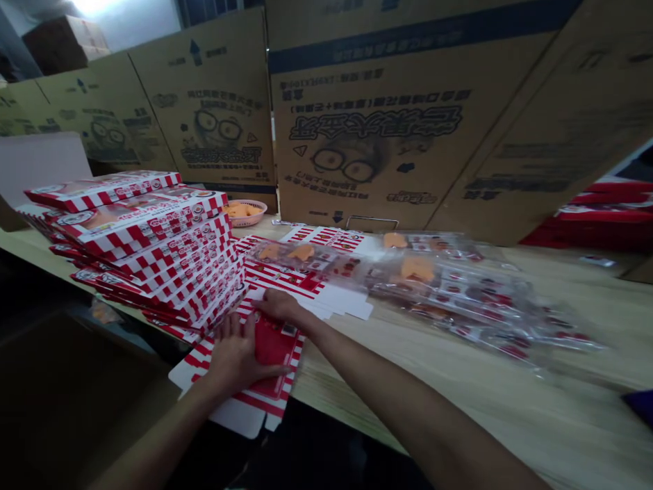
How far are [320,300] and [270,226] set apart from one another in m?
0.442

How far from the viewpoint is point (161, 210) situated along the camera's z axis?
0.229m

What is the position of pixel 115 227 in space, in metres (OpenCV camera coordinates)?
(-0.227, -0.026, 0.183)

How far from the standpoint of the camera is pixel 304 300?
0.503 metres

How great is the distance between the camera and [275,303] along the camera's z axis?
37.8cm

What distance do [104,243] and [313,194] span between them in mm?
638

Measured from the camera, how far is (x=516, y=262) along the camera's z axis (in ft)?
2.527

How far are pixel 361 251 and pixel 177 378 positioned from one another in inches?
22.98

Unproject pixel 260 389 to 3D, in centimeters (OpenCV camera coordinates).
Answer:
(-9.7, 29.1, 32.3)

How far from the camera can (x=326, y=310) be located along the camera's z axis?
19.25 inches

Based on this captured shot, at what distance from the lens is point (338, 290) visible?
54.6 cm

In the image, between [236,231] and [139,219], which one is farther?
[236,231]

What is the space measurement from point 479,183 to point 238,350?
0.732 m

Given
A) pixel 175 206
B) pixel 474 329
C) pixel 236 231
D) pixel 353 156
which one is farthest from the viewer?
pixel 236 231

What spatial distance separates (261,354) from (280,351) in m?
0.033

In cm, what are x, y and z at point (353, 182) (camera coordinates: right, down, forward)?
(7.2, -24.7, 70.1)

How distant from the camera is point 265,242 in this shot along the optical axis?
69.6 centimetres

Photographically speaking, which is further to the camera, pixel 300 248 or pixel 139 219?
pixel 300 248

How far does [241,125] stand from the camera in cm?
65.7

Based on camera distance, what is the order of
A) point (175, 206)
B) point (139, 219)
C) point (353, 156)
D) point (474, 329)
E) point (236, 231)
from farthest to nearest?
point (236, 231)
point (353, 156)
point (474, 329)
point (175, 206)
point (139, 219)

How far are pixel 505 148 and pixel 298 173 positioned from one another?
1.486 feet

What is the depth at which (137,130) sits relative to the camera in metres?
0.672
